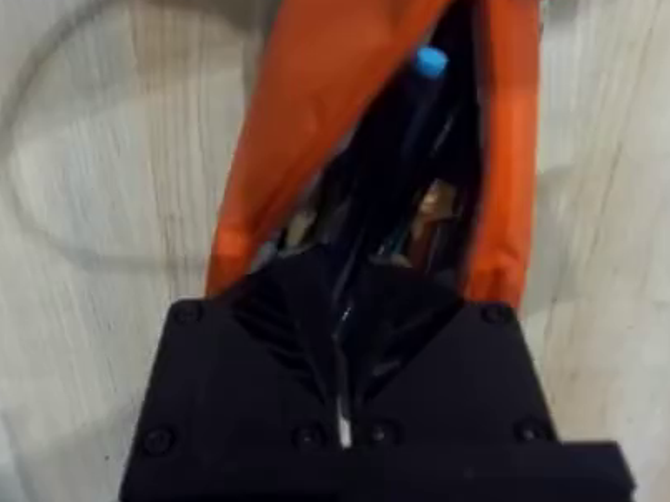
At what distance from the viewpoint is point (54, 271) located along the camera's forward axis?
10.76 inches

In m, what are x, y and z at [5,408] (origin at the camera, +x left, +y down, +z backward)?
(0.163, 0.078, -0.306)

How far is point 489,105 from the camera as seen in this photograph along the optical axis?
0.523ft

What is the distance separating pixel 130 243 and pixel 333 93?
0.467ft

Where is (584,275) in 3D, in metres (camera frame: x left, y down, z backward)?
(-0.119, 0.011, -0.292)

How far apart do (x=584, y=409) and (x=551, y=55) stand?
0.192 m

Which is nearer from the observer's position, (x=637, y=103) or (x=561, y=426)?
(x=637, y=103)

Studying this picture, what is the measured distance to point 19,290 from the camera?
0.906ft

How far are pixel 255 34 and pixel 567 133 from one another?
0.451 feet

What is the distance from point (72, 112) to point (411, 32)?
0.498 feet

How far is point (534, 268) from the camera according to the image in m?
0.288

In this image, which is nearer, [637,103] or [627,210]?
[637,103]

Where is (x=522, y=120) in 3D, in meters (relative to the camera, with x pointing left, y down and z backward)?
(-0.049, -0.034, -0.157)

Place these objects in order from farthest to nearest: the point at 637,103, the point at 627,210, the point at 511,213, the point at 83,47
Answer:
the point at 627,210
the point at 637,103
the point at 83,47
the point at 511,213

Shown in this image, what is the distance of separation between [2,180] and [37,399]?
4.57 inches

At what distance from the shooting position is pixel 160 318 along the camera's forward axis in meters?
0.288

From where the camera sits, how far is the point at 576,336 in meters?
0.308

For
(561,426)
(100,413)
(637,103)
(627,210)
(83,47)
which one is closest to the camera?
(83,47)

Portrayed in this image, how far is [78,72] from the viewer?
0.770ft

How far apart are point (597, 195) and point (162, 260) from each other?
7.80 inches

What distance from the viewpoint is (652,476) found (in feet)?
1.171

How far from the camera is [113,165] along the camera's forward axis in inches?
9.95
